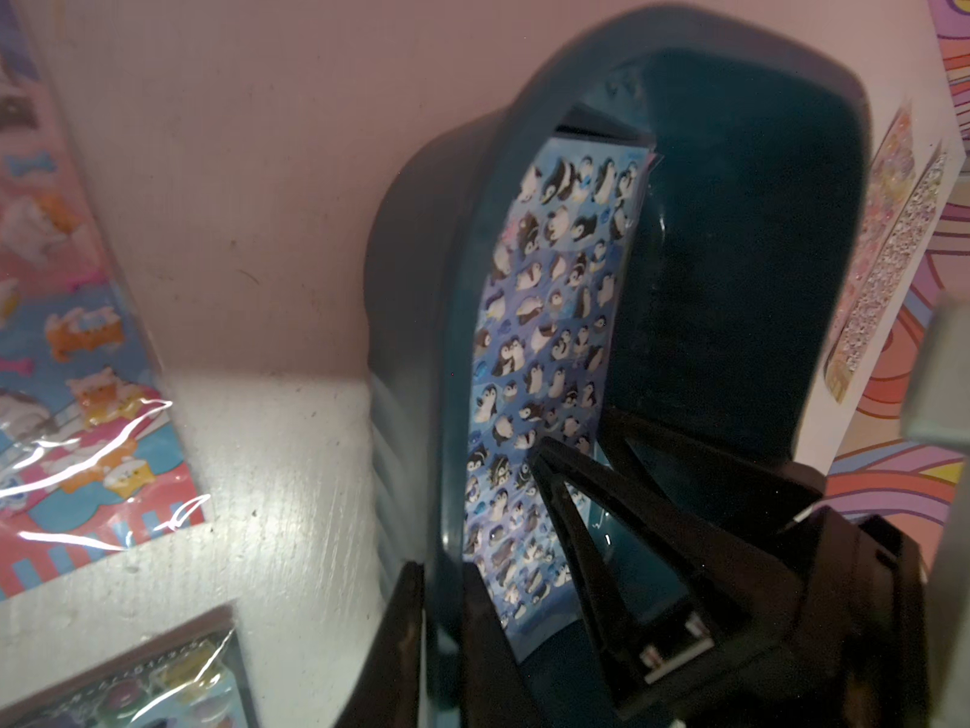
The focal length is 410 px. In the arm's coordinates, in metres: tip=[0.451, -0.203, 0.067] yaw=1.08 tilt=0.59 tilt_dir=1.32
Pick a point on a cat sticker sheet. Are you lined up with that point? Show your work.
Cat sticker sheet: at (19, 468)
Where the gripper would land: (353, 476)
Gap right in the picture ≈ -0.074 m
Gap up in the picture ≈ 0.028 m
Picture right, in the arm's axes = (cos(yaw), sin(yaw)) = (cos(1.08), sin(1.08)) = (0.471, 0.882)
Picture up, in the arm's axes = (-sin(yaw), cos(yaw)) = (-0.882, 0.471)
Move = gap right × picture right + gap up × picture up = -0.074 × (0.471, 0.882) + 0.028 × (-0.882, 0.471) = (-0.060, -0.052) m
Target = tip + move = (0.451, -0.203) + (-0.060, -0.052) = (0.391, -0.255) m
Length of the move = √((-0.060)² + (-0.052)²) = 0.079 m
Lined up (within 0.02 m)? 0.079 ≥ 0.02, so no
